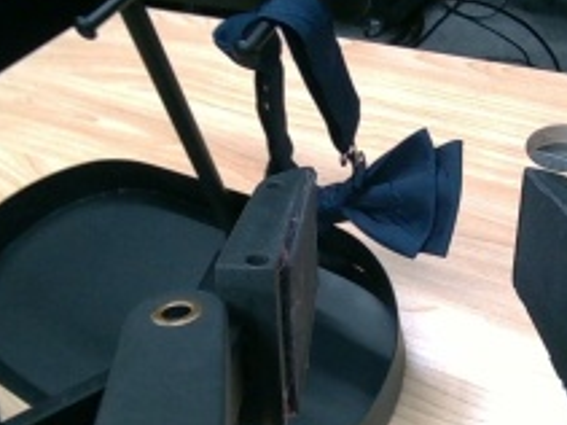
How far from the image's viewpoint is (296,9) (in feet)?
0.628

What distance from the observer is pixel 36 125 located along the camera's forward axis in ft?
1.794

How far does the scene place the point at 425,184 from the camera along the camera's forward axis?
0.747 ft

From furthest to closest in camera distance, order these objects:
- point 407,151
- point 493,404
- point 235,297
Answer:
point 493,404 > point 407,151 > point 235,297

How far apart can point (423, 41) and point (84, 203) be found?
142.3 cm

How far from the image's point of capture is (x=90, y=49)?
0.633 m

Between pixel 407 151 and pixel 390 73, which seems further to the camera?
pixel 390 73

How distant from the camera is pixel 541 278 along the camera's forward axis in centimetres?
9.2

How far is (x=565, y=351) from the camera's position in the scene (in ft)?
0.272

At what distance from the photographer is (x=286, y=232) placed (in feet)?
0.276

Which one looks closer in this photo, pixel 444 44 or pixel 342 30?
pixel 444 44

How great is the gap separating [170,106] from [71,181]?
161 mm

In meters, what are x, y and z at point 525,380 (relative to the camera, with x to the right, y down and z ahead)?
(0.114, 0.080, 0.265)

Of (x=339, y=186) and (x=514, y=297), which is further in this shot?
(x=514, y=297)

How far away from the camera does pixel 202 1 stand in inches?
9.23

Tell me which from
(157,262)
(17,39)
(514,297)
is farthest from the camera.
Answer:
(17,39)

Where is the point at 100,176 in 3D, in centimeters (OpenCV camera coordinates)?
(-12.6, -2.6, 43.4)

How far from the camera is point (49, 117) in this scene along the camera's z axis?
552 mm

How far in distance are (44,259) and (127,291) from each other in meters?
0.077

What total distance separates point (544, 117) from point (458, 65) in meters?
0.096

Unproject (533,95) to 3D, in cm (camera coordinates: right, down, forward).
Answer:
(18.6, -8.7, 41.1)

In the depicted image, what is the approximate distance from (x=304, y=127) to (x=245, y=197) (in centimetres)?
11.1

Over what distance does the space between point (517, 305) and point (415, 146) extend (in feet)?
0.388
